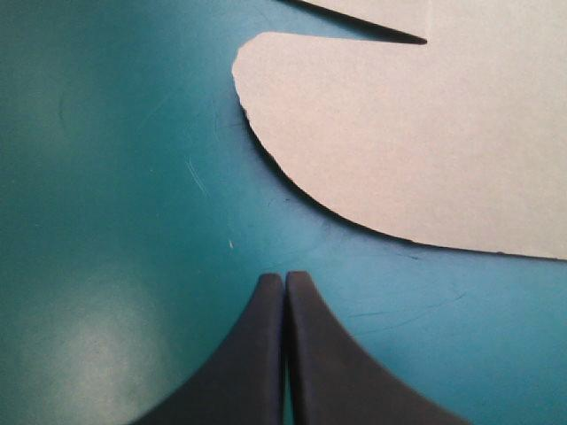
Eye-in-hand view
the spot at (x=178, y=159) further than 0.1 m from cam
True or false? True.
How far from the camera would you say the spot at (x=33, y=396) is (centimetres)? 18 cm.
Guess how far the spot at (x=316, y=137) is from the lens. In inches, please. 8 in.
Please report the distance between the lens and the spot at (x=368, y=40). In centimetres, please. 22 cm.
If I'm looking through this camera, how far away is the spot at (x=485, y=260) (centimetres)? 19 cm.
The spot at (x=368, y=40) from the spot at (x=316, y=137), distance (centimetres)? 6 cm.
